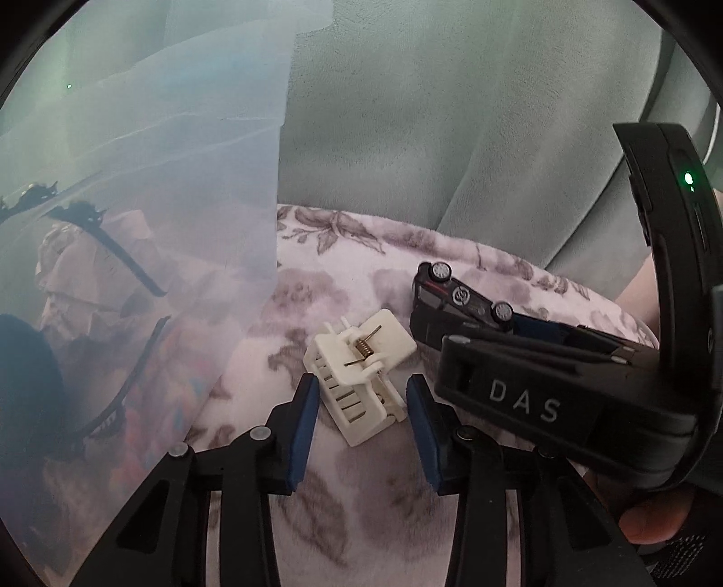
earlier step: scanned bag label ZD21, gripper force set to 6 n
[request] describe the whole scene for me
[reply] a black gripper reaches in from the bottom with its two fingers on either side of a white clip-like piece that has a metal spring. to the right, another black gripper marked das is by a small black toy car, and a see-through plastic thing with items inside fills the left. it's all on a pale floral cloth with a grey-green curtain behind.
[request] Is the car located at <457, 294> in excess of 10 in from the lens? Write 1 for yes and 0 for no.
[reply] 0
[request] If I'm looking through this camera, how far away is the point located at <124, 255>?
[reply] 1.9 in.
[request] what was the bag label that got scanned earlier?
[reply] the scanned bag label was ZD21.
[request] Give me the range from the camera to the white hair clip located at <357, 379>.
[reply] 4.6 in.
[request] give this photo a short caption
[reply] two grippers over a floral cloth
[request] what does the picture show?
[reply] it shows a gripper's fingers around a white springy clip on a flowery cloth, with a second gripper and a little black toy car nearby.
